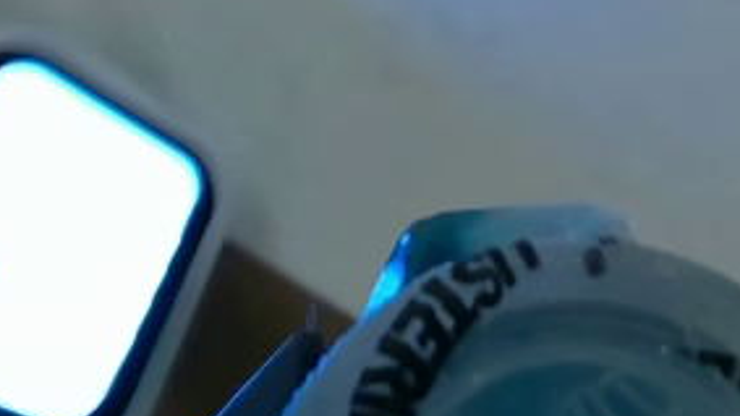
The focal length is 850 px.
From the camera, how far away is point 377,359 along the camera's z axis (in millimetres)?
68

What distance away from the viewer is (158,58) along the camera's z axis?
11.81 inches

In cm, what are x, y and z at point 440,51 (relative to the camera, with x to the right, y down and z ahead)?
(2.5, -5.6, 29.9)

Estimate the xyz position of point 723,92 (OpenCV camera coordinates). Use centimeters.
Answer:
(13.4, -4.3, 30.4)

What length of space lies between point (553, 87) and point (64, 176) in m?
0.166

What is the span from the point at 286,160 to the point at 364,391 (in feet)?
0.907

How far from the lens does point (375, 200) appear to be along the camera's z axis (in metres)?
0.354

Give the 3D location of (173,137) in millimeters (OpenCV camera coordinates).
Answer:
(-56, -21, 261)

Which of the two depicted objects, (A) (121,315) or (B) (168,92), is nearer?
(A) (121,315)

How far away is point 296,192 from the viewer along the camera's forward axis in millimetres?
352

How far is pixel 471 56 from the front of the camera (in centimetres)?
29.9

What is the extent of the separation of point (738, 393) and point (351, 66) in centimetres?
25.4

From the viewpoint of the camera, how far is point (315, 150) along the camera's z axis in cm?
33.7

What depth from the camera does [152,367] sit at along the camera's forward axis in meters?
0.237

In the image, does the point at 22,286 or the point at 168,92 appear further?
the point at 168,92

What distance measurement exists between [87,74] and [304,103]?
88 millimetres

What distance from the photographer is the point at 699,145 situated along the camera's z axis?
1.059ft

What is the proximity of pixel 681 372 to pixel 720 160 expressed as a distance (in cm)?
29.1

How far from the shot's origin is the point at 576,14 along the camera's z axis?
28.3 cm

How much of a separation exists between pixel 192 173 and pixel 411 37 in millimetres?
89
